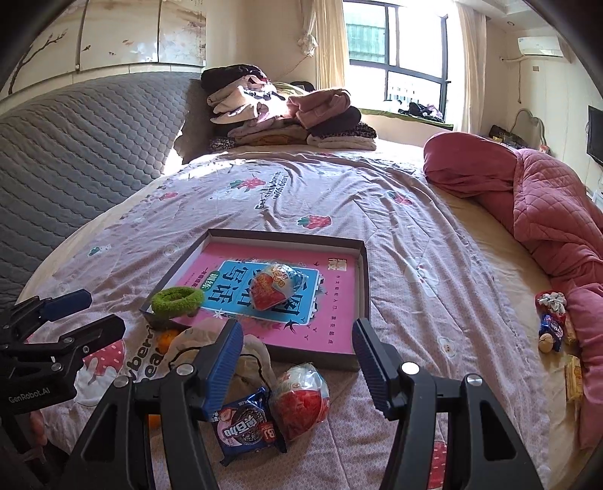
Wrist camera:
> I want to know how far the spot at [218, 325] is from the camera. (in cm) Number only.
20.4
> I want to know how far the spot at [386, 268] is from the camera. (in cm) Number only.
37.8
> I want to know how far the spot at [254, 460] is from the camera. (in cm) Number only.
15.8
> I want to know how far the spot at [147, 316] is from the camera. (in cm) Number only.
26.8
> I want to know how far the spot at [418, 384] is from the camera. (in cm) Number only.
6.4
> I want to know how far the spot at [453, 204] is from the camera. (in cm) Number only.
60.2
